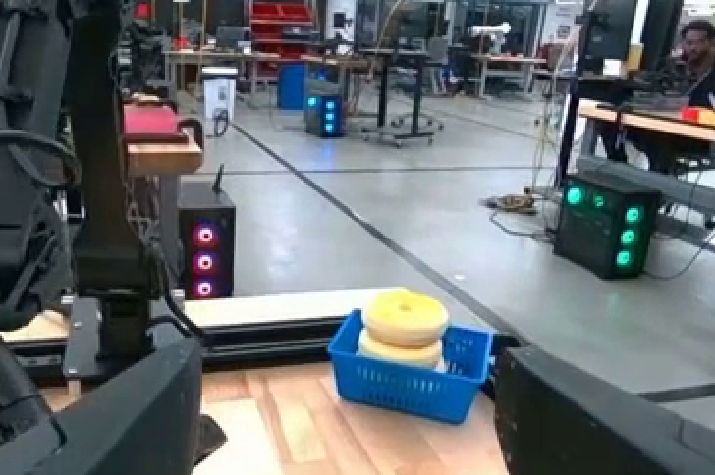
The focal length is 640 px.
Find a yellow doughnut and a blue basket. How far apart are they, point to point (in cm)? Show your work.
Yellow doughnut: at (403, 316), depth: about 62.1 cm
Blue basket: at (435, 395), depth: about 60.8 cm
Difference across the image: about 7.9 cm
Depth difference = 62.1 - 60.8 = 1.3 cm
Distance = sqrt(difference across the image^2 + depth difference^2) = sqrt(7.9^2 + 1.3^2) = 8.0 cm
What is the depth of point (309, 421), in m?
0.614
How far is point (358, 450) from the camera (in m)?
0.574
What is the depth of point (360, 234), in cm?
382.2
